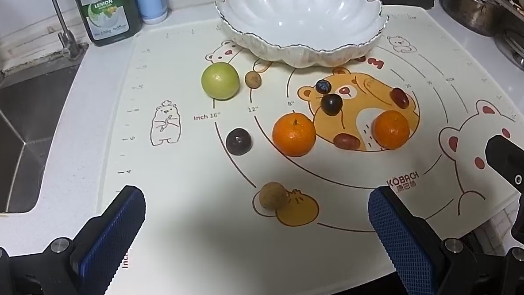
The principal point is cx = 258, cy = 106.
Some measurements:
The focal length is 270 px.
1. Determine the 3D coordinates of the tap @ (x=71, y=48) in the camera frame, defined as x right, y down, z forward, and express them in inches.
[-15.3, -5.1, 18.4]
